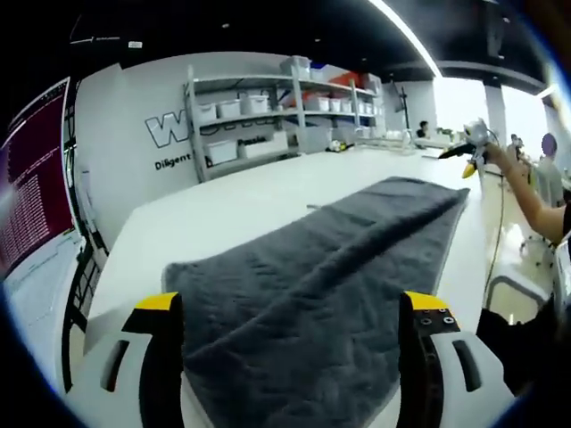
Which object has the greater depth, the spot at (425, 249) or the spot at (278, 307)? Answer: spot at (425, 249)
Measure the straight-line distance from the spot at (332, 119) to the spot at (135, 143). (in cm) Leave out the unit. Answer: 376
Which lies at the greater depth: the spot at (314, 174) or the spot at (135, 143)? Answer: spot at (135, 143)
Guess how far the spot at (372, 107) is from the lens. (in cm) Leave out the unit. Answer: 355
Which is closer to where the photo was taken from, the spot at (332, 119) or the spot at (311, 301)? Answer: spot at (311, 301)
